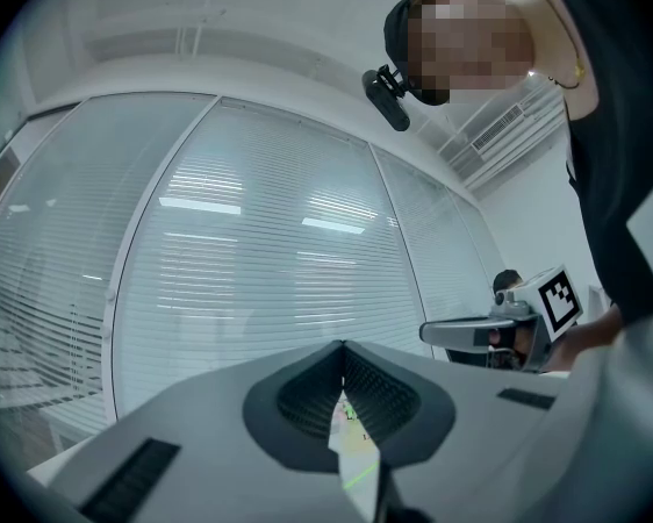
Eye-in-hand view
(1) distance camera pixel (338, 202)
In inches, please.
Solution: around 30.5 inches
(2) distance camera pixel (429, 165)
In inches, please.
Solution: around 65.3 inches
(3) distance camera pixel (188, 214)
In inches, please.
Solution: around 19.0 inches
(4) distance camera pixel (237, 174)
In inches, please.
Solution: around 24.1 inches
(5) distance camera pixel (249, 194)
In inches, please.
Solution: around 23.8 inches
